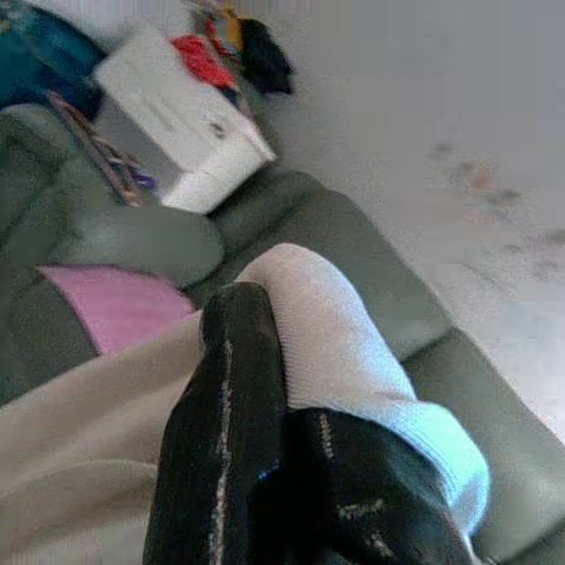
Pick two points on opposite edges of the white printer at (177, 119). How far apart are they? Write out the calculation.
Actual size ~ 24.9 cm
Opposite edges: (136, 158), (213, 87)
Apparent size = sqrt((213 - 136)**2 + (158 - 87)**2) = 105 px
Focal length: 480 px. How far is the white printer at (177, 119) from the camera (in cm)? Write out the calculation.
Distance from the camera = focal length * actual size / apparent size = 480 * 24.9 / 105 = 113.8 cm
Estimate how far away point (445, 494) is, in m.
0.06
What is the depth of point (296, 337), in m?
0.08
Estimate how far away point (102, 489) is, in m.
0.10
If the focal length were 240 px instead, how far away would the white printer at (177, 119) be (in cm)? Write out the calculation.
Distance from the camera = focal length * actual size / apparent size = 240 * 24.9 / 105 = 56.9 cm
